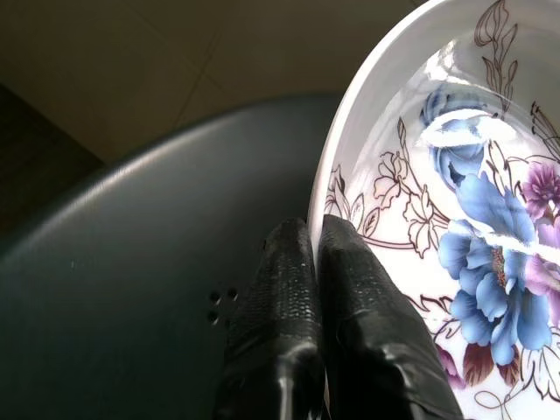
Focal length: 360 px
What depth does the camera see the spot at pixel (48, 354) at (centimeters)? 11.2cm
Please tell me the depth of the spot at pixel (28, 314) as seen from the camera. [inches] 4.4in
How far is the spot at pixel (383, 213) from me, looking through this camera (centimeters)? 12.2cm
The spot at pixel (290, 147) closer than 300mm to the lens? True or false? True
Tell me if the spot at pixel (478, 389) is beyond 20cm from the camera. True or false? False
